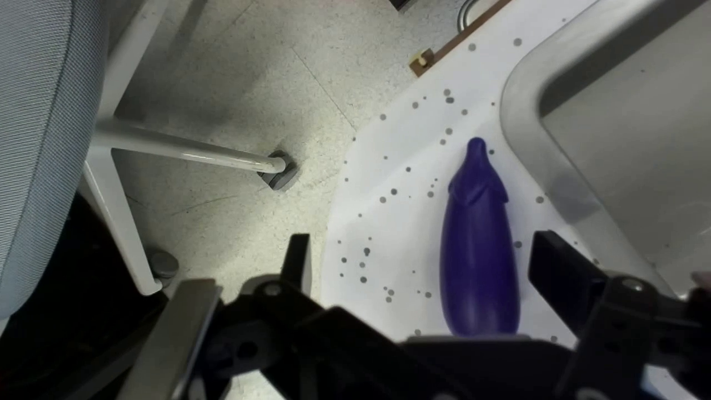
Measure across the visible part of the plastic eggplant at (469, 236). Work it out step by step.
Physical span ≈ 2.6 cm
Edge pixels: (441, 238), (510, 234)
Span in the image = √((510 − 441)² + (238 − 234)²) = 69 px
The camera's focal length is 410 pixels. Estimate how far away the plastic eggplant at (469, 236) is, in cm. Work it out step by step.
Distance from the camera = focal length × physical span ÷ span in the image = 410 × 2.6 ÷ 69 = 15.4 cm
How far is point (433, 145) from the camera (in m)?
0.174
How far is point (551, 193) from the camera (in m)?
0.160
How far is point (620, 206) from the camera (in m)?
0.223
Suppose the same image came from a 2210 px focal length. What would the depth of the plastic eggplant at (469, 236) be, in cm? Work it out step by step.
Distance from the camera = focal length × physical span ÷ span in the image = 2210 × 2.6 ÷ 69 = 83.3 cm
